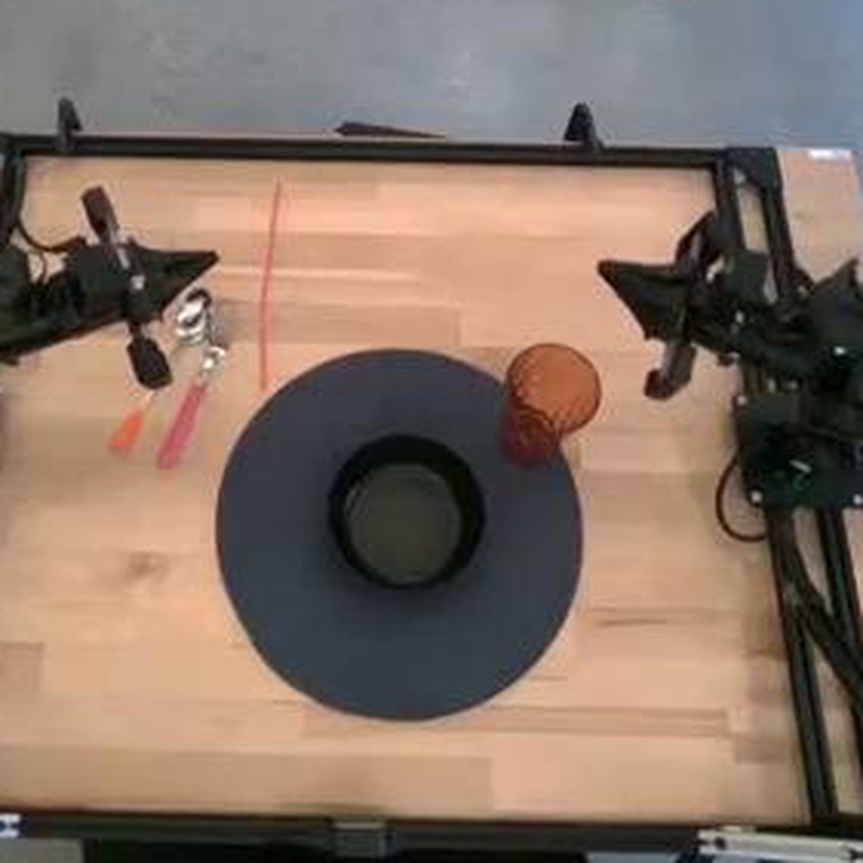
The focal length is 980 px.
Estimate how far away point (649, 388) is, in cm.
84.3
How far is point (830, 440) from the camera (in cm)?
91.8
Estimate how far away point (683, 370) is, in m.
0.812
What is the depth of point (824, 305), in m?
0.782
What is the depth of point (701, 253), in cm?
90.6
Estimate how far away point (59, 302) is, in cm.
84.8
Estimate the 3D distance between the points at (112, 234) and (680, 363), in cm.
50.8
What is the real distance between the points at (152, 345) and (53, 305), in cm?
9.2
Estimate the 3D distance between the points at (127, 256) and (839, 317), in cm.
59.9
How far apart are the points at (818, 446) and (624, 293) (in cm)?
24.5
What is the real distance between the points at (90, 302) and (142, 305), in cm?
6.8
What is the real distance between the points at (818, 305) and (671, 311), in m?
0.115
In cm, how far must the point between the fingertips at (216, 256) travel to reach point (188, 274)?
3.2
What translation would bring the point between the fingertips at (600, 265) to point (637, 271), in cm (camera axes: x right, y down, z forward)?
3.1, 0.6, -0.9
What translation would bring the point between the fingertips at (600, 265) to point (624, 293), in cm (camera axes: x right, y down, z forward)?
2.2, 2.5, -0.2
